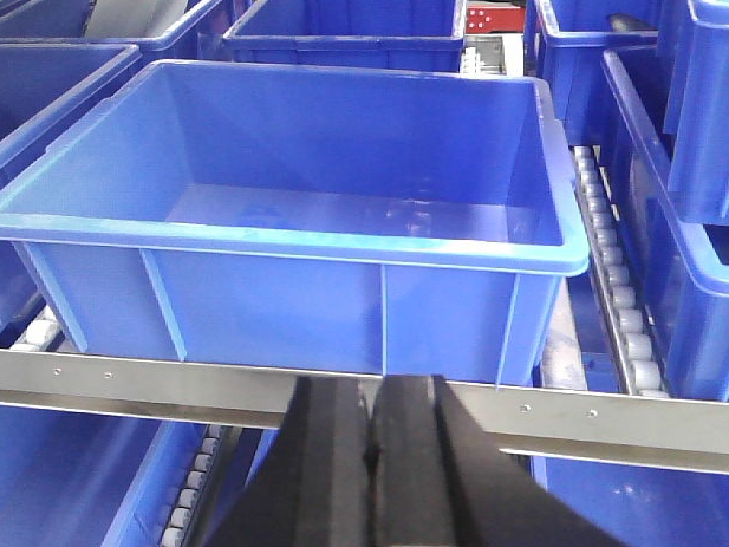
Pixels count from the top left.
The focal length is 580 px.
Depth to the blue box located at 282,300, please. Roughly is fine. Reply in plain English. Along the camera's viewing axis, the blue box located at 282,300 is 488 millimeters out.
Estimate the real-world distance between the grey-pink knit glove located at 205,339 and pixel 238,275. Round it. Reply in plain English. No grey-pink knit glove in view, so I can't say.
